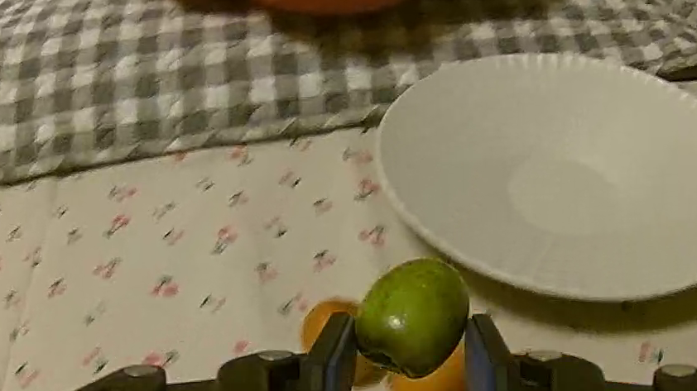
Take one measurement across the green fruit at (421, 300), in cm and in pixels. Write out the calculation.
True size ≈ 3.1 cm
Endpoints: (387, 368), (441, 261)
Size in pixels = √((441 − 387)² + (368 − 261)²) = 120 px
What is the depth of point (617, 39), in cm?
43.4
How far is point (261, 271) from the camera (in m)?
0.31
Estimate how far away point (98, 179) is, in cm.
36.6
